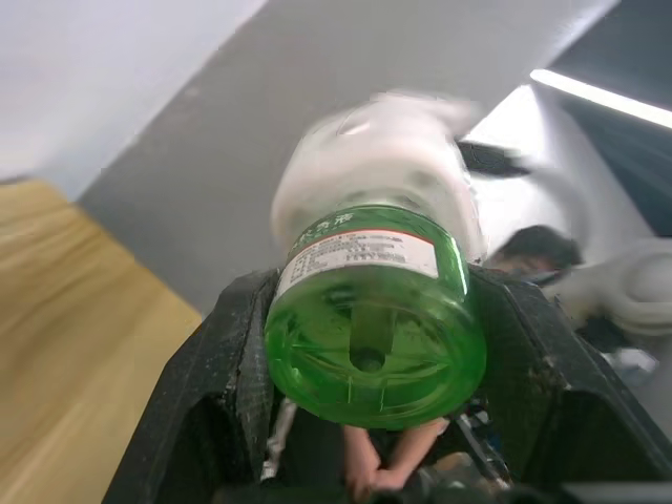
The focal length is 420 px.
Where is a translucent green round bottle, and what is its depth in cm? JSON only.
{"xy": [376, 345], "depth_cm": 8.0}
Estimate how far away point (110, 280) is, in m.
0.450
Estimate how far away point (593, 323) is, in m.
0.262
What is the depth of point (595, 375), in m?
0.060
